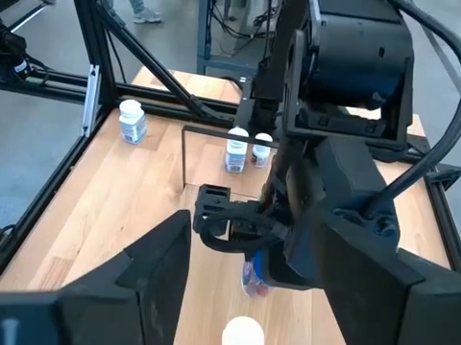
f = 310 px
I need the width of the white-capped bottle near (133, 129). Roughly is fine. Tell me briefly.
Around 5 cm across.

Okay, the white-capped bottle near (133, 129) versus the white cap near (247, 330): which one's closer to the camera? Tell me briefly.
The white cap, I think.

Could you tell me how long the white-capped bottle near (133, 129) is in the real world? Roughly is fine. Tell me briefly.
Somewhere around 9 cm.

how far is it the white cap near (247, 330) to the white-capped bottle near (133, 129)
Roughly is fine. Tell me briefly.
Estimated: 45 cm.

